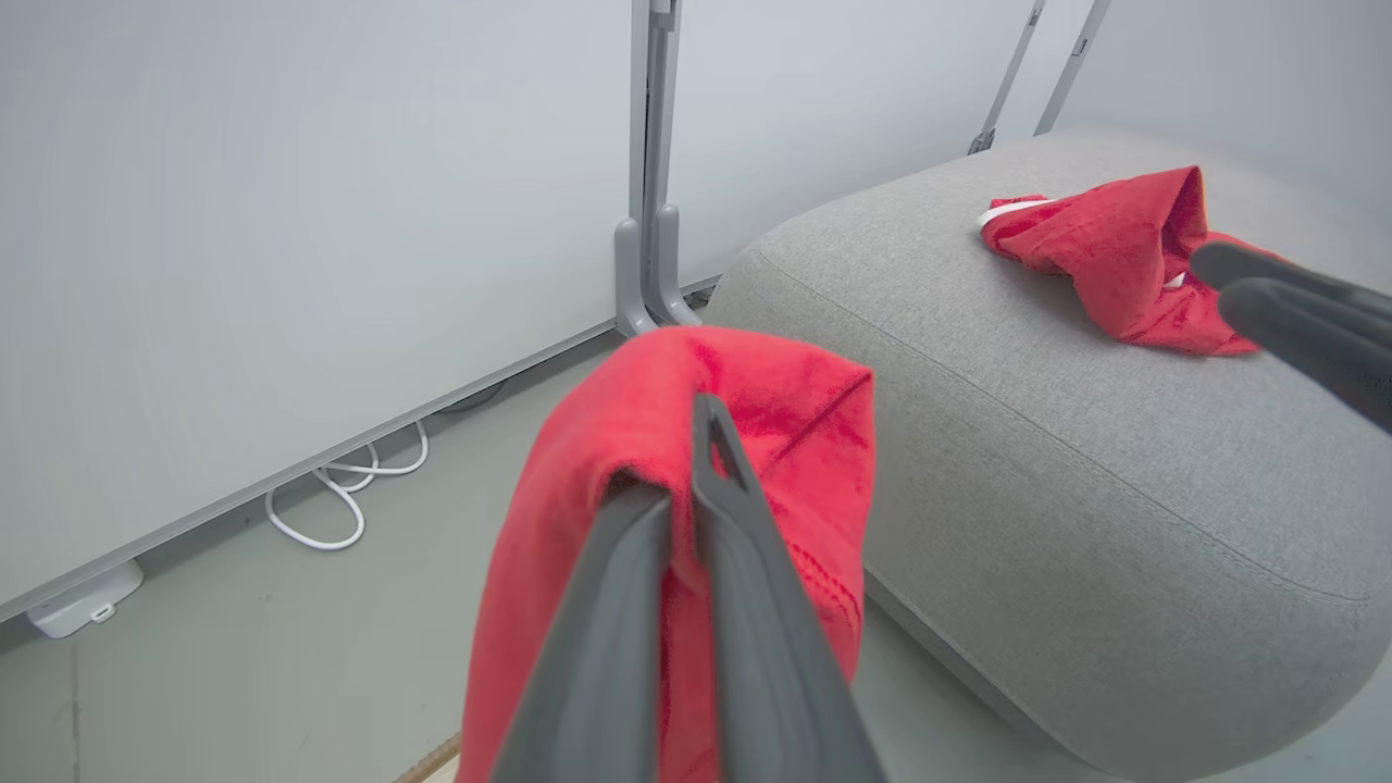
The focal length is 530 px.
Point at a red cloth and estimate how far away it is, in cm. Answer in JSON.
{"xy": [1114, 237], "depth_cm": 35.9}
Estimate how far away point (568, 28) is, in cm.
55.3
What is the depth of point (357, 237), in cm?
51.9
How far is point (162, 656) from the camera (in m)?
0.504
